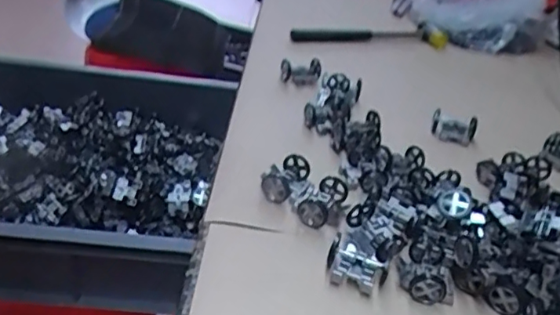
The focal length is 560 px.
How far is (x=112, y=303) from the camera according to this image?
2.233ft

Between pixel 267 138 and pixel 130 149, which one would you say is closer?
pixel 267 138

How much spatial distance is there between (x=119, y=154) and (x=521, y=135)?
0.60 metres

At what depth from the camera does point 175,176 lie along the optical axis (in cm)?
79.0

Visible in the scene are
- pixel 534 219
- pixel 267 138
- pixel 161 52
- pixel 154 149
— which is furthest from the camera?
pixel 161 52

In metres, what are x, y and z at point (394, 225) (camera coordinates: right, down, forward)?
(0.098, 0.059, 0.487)

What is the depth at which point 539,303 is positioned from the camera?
41.2 cm

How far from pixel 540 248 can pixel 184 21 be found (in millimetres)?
1114

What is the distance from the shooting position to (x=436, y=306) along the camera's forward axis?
1.409 feet

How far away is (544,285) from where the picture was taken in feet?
1.35

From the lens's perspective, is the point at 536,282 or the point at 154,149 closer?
the point at 536,282

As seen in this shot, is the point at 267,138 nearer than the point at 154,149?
Yes

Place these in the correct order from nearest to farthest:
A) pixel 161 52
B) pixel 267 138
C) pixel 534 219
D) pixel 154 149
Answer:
pixel 534 219, pixel 267 138, pixel 154 149, pixel 161 52

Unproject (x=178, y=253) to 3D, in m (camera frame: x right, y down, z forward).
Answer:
(-0.107, 0.102, 0.597)

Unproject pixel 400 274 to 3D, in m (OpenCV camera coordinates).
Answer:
(0.095, 0.093, 0.446)

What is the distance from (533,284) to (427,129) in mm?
273

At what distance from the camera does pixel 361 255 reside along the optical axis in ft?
1.47

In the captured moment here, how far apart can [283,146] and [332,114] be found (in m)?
0.06

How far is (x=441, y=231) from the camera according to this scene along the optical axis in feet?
1.54

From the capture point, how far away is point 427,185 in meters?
0.52

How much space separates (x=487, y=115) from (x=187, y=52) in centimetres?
72.5

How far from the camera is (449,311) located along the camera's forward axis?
0.43 meters

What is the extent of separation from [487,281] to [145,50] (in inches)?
44.89
